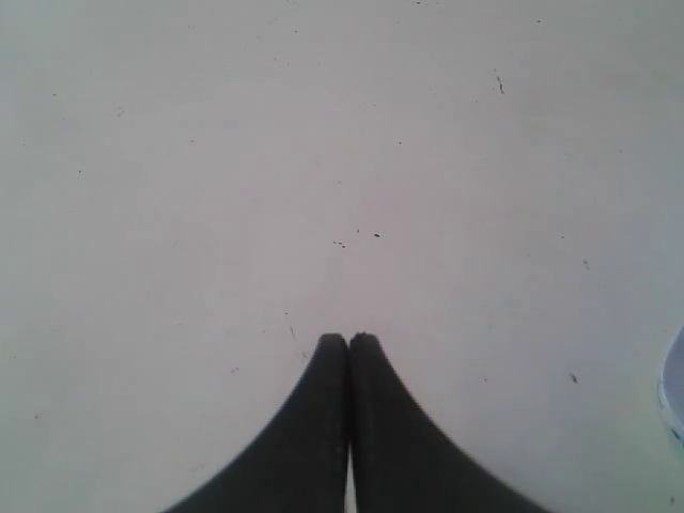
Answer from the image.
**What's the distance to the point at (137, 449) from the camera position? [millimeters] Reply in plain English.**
The point at (137, 449) lies at roughly 242 mm from the camera.

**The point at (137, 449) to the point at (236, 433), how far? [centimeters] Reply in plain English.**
The straight-line distance between the point at (137, 449) and the point at (236, 433) is 4.6 cm.

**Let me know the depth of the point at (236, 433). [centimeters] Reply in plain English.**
The camera sees the point at (236, 433) at a depth of 24.2 cm.

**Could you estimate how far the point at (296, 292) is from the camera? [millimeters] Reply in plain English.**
The camera sees the point at (296, 292) at a depth of 295 mm.

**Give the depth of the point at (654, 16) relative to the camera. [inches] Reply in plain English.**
Seen from the camera, the point at (654, 16) lies at a depth of 19.9 in.

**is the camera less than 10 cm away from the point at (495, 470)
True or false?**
False

